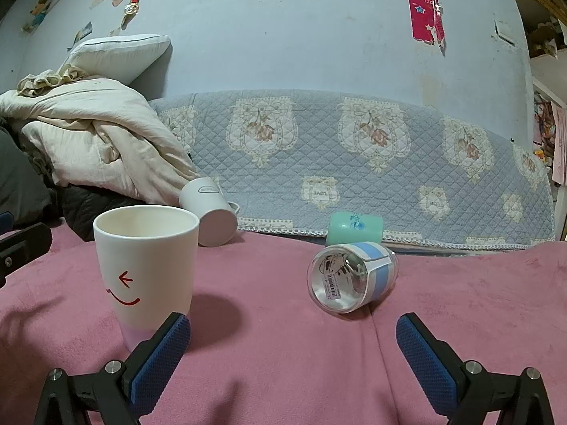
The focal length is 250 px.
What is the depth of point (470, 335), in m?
0.198
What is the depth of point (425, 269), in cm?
38.2
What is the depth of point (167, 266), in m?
0.132
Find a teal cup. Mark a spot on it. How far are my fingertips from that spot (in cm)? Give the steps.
Where the fingertips would meet: pixel (296, 310), depth ≈ 12.9 cm
Teal cup: pixel (349, 228), depth ≈ 38.5 cm
Ahead = object depth - fingertip depth = 38.5 - 12.9 = 25.6 cm
Right of the fingertips ≈ 8.6 cm
Down from the fingertips ≈ -5.9 cm
Straight-line distance = sqrt(ahead^2 + right^2 + down^2) = sqrt(25.6^2 + 8.6^2 + (-5.9)^2) = 27.6 cm
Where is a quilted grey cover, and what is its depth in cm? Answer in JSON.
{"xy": [295, 156], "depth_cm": 57.8}
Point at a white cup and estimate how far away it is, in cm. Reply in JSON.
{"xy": [202, 197], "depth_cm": 36.9}
